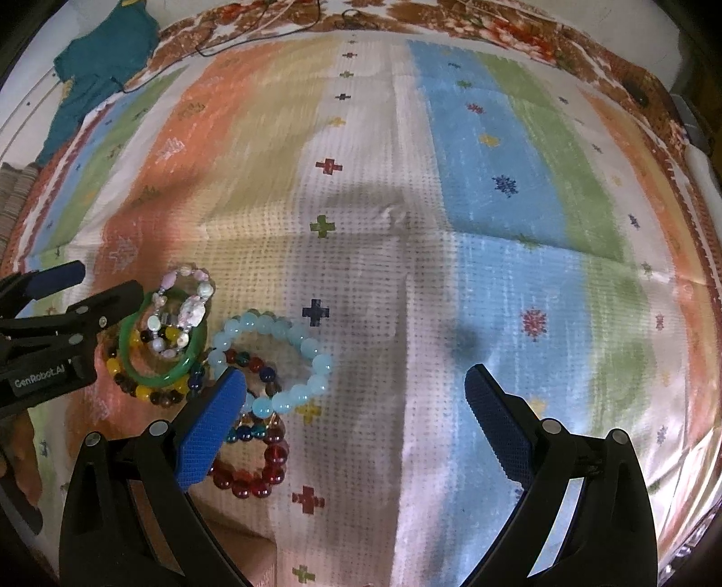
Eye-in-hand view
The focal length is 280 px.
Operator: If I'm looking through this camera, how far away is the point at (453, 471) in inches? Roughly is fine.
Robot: Depth: 5 inches.
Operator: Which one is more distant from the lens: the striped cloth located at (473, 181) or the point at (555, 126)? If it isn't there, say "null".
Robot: Farther: the point at (555, 126)
